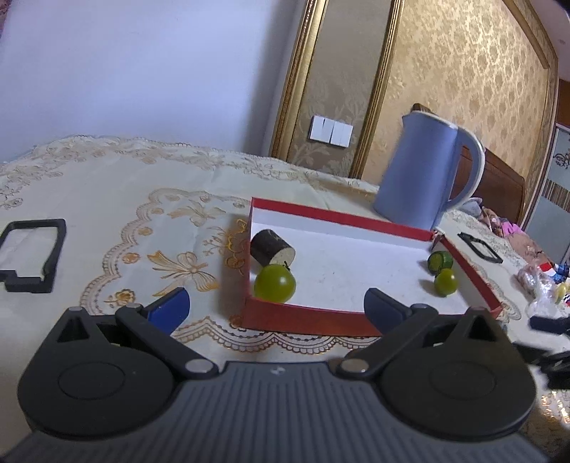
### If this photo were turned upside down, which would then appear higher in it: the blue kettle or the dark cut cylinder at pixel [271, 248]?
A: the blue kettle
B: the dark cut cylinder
B

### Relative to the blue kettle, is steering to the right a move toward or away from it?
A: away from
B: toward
B

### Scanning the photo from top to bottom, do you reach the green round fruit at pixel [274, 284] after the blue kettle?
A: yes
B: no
A

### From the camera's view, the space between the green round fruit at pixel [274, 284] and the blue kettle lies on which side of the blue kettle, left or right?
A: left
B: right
A

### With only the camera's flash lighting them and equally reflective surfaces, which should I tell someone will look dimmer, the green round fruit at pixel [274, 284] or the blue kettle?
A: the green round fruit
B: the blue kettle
B

